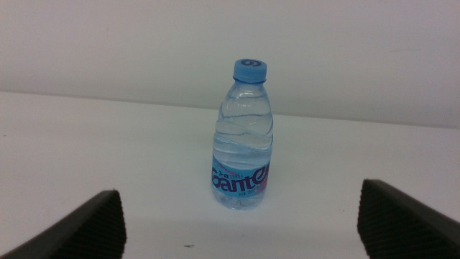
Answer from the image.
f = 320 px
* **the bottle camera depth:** 33.0 centimetres
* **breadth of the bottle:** 6.1 centimetres
